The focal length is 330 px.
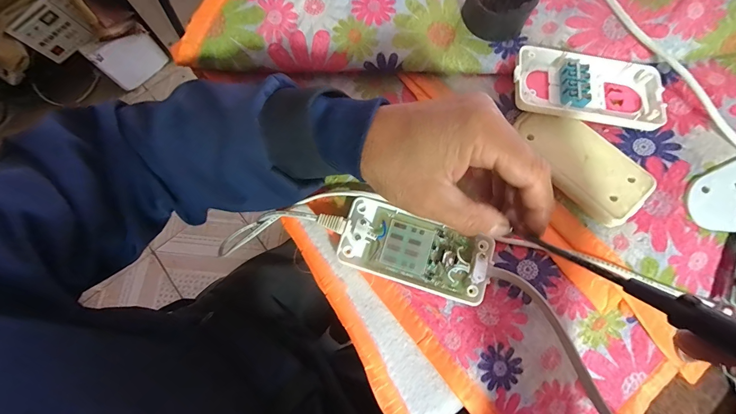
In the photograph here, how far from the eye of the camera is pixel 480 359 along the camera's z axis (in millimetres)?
258

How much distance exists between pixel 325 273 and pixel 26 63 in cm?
144.1

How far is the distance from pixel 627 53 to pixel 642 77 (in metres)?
0.024

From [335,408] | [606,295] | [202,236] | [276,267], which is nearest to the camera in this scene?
[606,295]

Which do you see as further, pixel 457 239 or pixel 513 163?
pixel 457 239

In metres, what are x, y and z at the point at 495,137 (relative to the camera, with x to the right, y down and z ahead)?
(0.070, -0.038, 0.182)

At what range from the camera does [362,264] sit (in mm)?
279

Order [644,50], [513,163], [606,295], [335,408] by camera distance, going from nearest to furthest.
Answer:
1. [513,163]
2. [606,295]
3. [644,50]
4. [335,408]

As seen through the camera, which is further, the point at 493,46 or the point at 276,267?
the point at 276,267

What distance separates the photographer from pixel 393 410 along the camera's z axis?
9.88 inches

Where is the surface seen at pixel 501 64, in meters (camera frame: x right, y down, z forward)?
(0.122, -0.130, 0.303)

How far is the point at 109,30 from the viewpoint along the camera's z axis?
1.097 metres

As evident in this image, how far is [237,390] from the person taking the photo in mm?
328

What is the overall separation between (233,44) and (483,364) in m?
0.342

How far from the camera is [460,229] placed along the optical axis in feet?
0.684

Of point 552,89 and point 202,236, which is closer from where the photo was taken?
point 552,89

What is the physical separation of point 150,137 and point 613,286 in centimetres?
37.8

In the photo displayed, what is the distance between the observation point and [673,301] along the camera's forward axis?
150 millimetres

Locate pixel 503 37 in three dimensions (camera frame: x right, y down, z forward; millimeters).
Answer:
(123, -154, 302)

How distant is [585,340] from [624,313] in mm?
38

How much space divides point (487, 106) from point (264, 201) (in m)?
0.176

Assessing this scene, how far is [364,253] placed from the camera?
0.926 feet

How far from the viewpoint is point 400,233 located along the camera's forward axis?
0.284 metres
